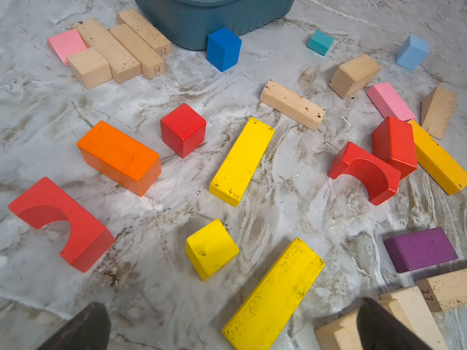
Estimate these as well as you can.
What's the left-right and up-down distance between where the gripper is pointing and the blue cube at (413, 51)? I need it in mm. Return JSON. Use signs: + is left and down.
Answer: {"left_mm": -267, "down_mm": -69}
Which way should the end effector shift to line up with the long yellow bar at (448, 173), left or right? Return JSON.
Answer: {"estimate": "right"}
What's the straight-line gap from fingertip to the purple bar at (423, 249)? I need it in mm. Return JSON.
Answer: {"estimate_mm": 215}
How far in front of the tool tip does the blue cube at (413, 51) sit along the gripper's axis, ignoring sideways offset? I need it in mm. Return JSON.
Answer: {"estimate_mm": 340}
find the forward offset of the long yellow bar at (448, 173) from the fingertips along the gripper's pointing direction
I need it in mm. Return JSON.
Answer: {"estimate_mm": 180}
